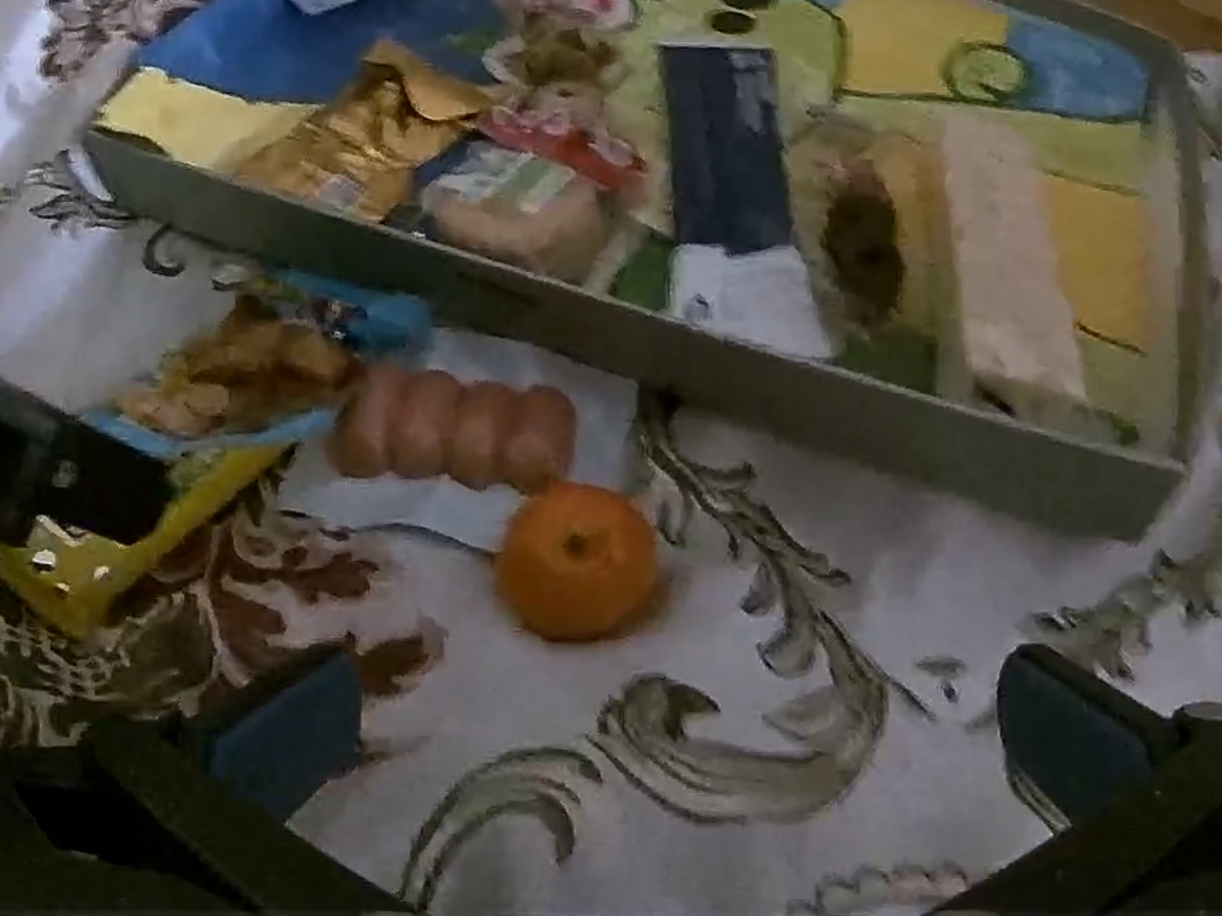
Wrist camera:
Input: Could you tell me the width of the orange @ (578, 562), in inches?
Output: 1.5 in
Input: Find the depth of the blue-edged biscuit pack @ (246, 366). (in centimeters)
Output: 24.0 cm
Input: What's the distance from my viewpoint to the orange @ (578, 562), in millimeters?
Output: 219 mm
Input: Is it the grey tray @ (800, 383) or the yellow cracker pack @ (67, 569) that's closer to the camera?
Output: the yellow cracker pack
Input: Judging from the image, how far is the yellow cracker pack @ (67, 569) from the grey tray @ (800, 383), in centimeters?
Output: 18.3 cm
